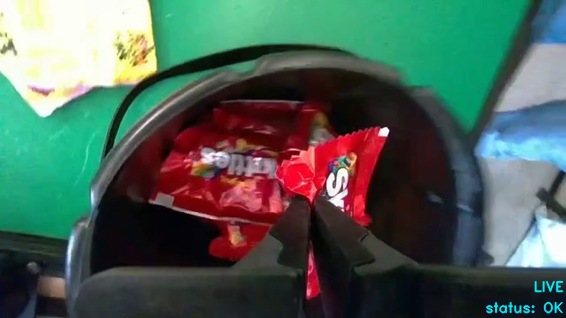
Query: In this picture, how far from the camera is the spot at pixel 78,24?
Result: 17.6 cm.
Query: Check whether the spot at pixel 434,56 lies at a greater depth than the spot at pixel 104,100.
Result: Yes.
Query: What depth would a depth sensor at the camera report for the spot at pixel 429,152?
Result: 13.1 cm.
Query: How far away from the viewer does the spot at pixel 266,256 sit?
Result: 6.2 cm.
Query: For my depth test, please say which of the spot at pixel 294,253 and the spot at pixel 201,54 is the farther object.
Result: The spot at pixel 201,54.
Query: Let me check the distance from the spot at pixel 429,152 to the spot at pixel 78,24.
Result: 21.6 cm.
